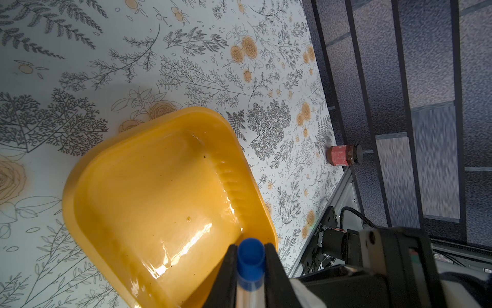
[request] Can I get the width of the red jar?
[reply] It's about 56 mm across.
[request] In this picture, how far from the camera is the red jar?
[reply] 488 mm, roughly.
